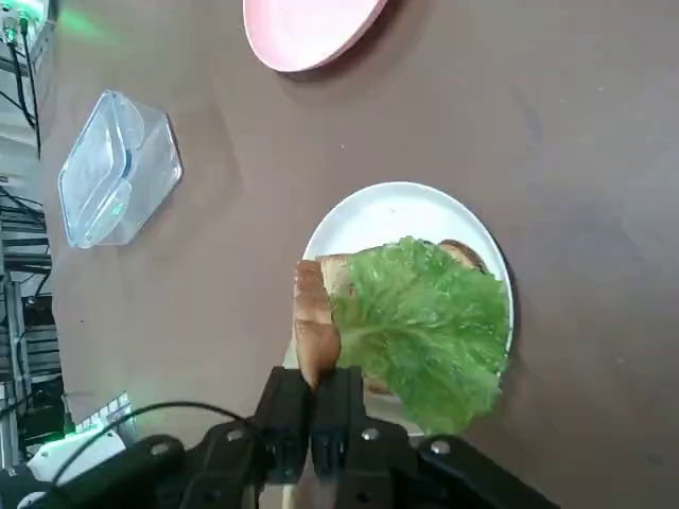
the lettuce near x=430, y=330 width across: 12.4 cm
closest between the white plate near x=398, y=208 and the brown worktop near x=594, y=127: the brown worktop
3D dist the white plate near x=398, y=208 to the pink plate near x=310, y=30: 20.6 cm
